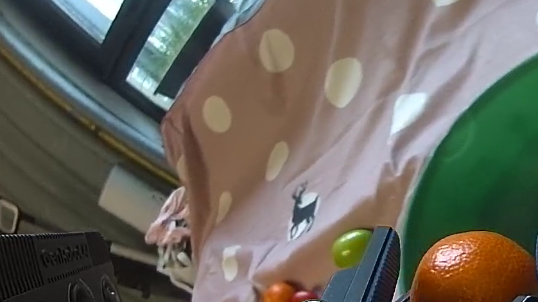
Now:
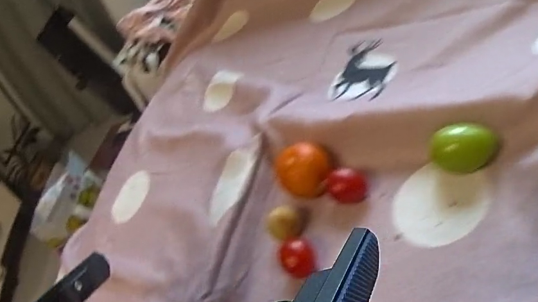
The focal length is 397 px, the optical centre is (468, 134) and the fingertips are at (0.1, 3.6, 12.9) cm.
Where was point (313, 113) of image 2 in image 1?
[276, 259]
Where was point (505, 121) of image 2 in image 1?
[373, 216]
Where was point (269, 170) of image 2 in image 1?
out of view
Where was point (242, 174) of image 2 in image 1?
out of view
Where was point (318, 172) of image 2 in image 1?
[287, 300]
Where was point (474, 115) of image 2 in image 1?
[352, 222]
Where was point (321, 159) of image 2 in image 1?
[287, 290]
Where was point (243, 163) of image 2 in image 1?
out of view
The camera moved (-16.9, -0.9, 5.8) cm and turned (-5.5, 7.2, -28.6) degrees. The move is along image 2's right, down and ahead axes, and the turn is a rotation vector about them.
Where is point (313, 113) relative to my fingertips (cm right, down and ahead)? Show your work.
Match in image 1: (276, 259)
Lens distortion: too large to triangulate
Depth ≈ 30.6 cm
Right of the camera ≈ -12.6 cm
Down from the camera ≈ -1.7 cm
From the fingertips = (right, down, depth) - fingertips = (-12.6, -1.7, 30.6) - (0.1, 3.6, 12.9) = (-12.7, -5.3, 17.7) cm
Between the fingers? no
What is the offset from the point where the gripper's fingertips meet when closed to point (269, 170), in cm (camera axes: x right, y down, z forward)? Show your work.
Match in image 1: out of view, so can't triangulate
Depth ≈ 29.6 cm
Right of the camera ≈ -16.3 cm
Down from the camera ≈ 2.9 cm
From the fingertips = (right, down, depth) - fingertips = (-16.3, 2.9, 29.6) - (0.1, 3.6, 12.9) = (-16.4, -0.7, 16.7) cm
Between the fingers? no
